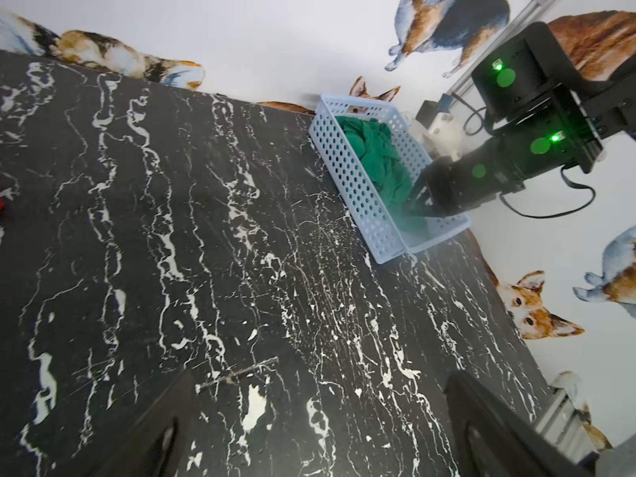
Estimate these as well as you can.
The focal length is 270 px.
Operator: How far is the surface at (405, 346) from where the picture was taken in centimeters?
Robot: 44.9
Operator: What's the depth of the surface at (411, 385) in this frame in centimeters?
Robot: 42.0
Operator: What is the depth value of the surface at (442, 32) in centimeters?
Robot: 57.5
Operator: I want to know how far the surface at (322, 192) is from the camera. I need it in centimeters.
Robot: 51.7
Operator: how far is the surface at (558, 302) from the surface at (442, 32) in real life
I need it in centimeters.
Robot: 63.1
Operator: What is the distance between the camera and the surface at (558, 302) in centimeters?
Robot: 61.1
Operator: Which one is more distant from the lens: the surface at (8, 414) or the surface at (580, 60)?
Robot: surface at (580, 60)
